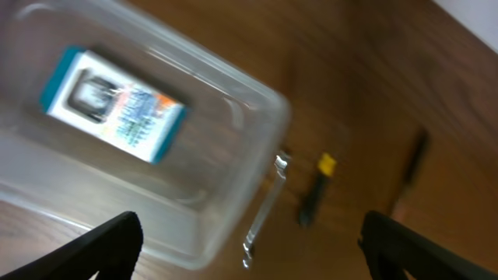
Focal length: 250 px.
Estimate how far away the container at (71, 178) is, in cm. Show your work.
Real size ≈ 26.8 cm
Opposite edges: (82, 227), (159, 22)
Size in pixels = √((159 − 82)² + (227 − 22)²) = 219 px
Depth = focal length × real size ÷ size in pixels = 250 × 26.8 ÷ 219 = 30.6 cm
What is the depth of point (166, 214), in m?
0.32
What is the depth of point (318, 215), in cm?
36.0
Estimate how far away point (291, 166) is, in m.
0.35
